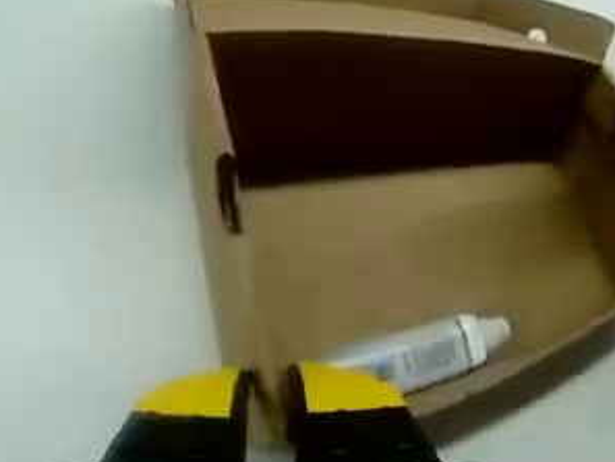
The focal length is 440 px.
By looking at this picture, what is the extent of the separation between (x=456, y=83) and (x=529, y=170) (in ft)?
0.384

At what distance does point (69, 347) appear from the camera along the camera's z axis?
0.173 m

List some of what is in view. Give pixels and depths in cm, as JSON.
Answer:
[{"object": "white tube", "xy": [421, 353], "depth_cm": 18.6}]

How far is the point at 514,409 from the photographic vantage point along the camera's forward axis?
217 millimetres

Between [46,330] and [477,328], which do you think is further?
[477,328]

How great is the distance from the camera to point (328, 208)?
0.241 metres

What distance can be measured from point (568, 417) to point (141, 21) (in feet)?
1.298

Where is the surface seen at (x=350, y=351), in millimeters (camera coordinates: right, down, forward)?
(19, 52, 183)

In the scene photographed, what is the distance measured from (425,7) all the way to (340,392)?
1.183 ft

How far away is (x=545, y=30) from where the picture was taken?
305 millimetres

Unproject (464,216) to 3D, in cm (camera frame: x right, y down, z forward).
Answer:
(9.9, -0.7, 26.5)

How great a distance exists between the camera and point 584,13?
0.879 feet

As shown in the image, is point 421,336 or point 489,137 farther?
point 489,137

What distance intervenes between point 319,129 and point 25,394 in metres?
0.199

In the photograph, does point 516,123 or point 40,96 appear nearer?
point 40,96

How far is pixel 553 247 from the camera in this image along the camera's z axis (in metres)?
0.274

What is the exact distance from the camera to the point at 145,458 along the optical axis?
0.224ft

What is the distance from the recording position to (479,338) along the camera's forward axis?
0.197 m
